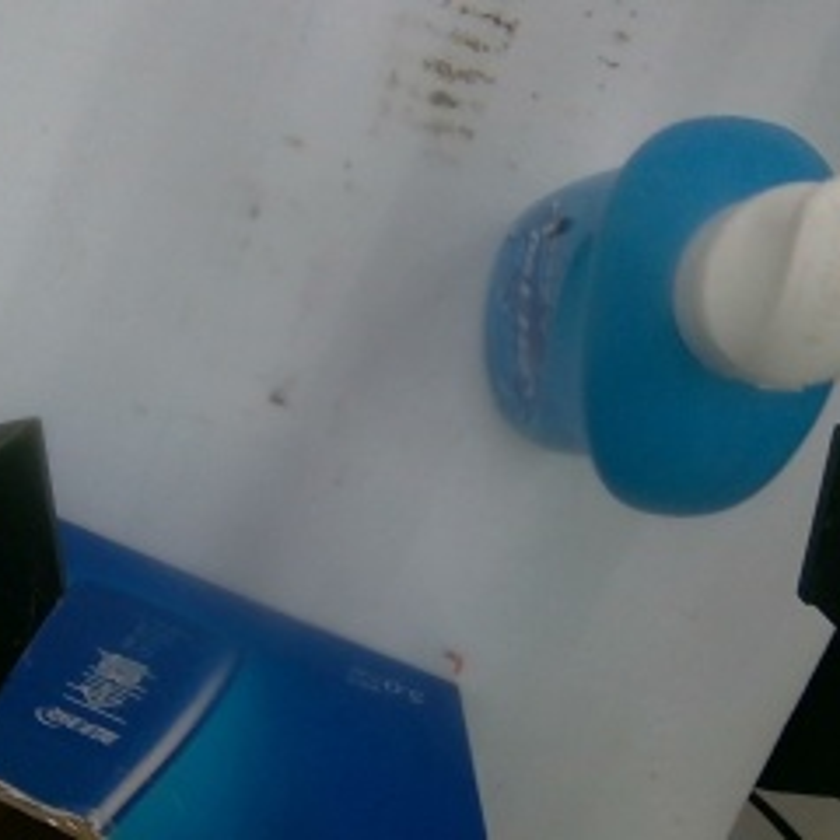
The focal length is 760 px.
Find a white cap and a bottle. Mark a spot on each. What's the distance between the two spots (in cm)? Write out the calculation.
White cap: pixel (789, 271), depth ≈ 11.5 cm
Bottle: pixel (694, 288), depth ≈ 12.8 cm
Offset in the image plane ≈ 0.9 cm
Depth offset = 12.8 - 11.5 = 1.3 cm
Total distance = sqrt(offset in the image plane^2 + depth offset^2) = sqrt(0.9^2 + 1.3^2) = 1.6 cm
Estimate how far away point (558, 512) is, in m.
0.319
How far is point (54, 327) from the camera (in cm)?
31.7
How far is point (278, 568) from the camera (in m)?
0.326
